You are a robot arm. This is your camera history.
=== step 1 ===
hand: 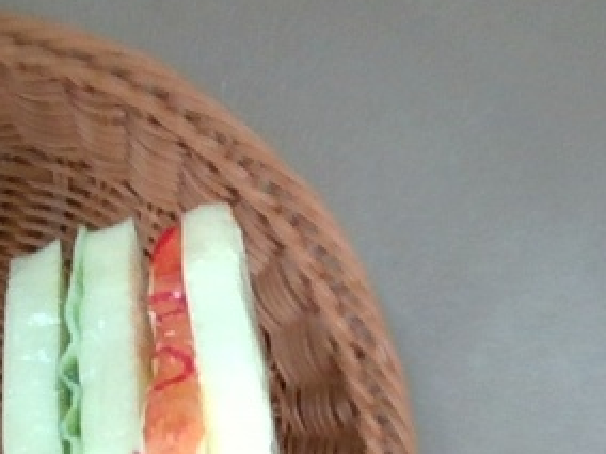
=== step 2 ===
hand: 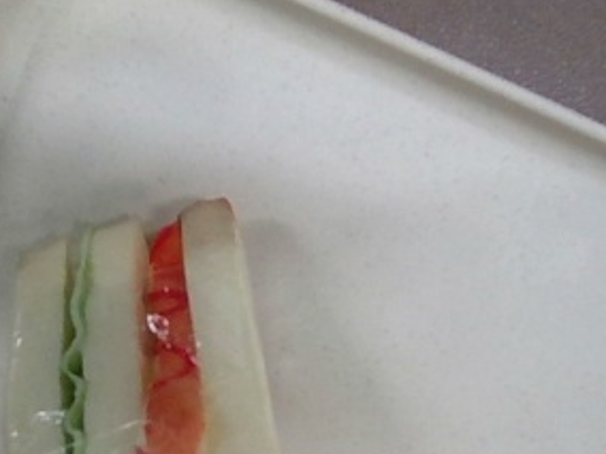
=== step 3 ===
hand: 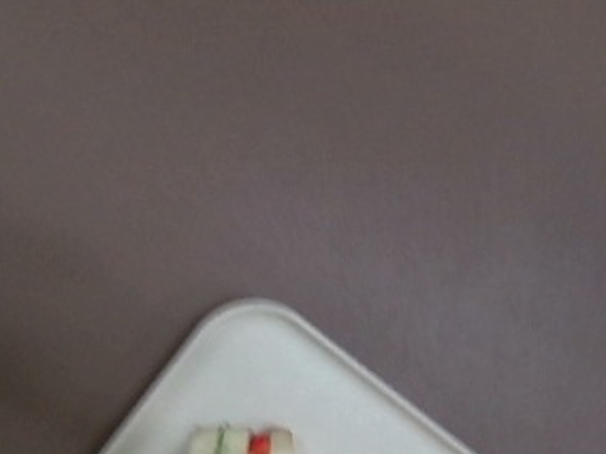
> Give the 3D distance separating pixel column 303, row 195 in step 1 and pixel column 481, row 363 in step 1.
10.9 cm
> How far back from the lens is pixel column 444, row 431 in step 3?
40.2 cm
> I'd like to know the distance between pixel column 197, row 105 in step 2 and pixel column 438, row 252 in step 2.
6.5 cm
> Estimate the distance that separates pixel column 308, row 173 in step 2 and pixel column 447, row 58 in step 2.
4.0 cm
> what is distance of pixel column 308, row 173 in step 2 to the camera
19.5 cm
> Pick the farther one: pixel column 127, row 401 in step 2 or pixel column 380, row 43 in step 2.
pixel column 380, row 43 in step 2
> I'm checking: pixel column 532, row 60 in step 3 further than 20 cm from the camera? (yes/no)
yes
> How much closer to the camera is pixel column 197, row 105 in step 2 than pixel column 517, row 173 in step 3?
22.1 cm
